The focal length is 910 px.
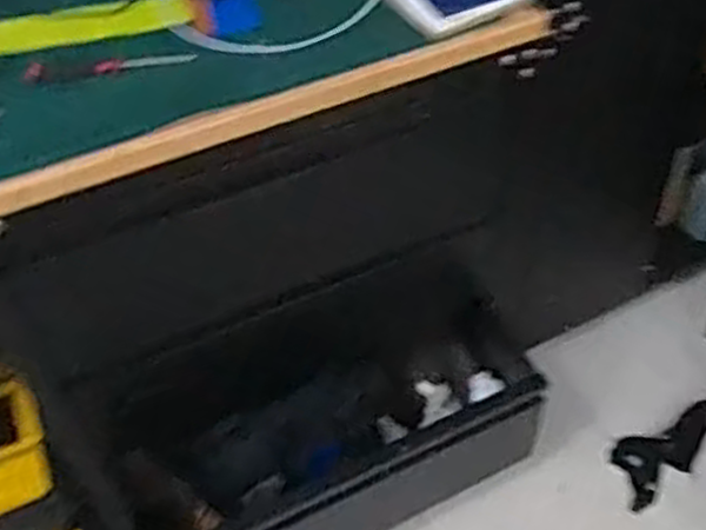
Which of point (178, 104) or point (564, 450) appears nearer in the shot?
point (178, 104)

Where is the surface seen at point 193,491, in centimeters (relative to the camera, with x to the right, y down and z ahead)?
(-22.5, 32.3, 140.7)

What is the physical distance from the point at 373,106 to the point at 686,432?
2.770 ft

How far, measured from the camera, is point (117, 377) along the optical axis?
130.6 centimetres

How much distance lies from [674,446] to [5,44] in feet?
4.035

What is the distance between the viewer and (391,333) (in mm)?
1428

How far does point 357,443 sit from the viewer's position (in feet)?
4.786

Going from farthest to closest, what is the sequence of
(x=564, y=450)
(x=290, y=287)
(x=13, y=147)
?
(x=564, y=450)
(x=290, y=287)
(x=13, y=147)

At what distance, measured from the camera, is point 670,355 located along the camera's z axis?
5.429 ft

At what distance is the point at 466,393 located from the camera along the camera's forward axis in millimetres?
1502

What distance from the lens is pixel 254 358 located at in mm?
1358

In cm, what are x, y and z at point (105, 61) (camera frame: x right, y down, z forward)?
(-26.2, -21.8, 98.4)

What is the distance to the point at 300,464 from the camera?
4.659 feet

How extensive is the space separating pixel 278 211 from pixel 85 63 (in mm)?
348

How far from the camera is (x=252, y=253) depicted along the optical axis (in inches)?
50.06

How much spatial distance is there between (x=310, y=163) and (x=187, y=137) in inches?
11.81

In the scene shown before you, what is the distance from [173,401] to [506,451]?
0.547m

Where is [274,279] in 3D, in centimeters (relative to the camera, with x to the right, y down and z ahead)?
(-10.6, 1.8, 130.8)

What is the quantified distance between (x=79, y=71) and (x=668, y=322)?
118.0 cm

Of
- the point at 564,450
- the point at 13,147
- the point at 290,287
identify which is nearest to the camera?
the point at 13,147

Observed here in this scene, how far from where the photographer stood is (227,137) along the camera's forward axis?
3.182ft
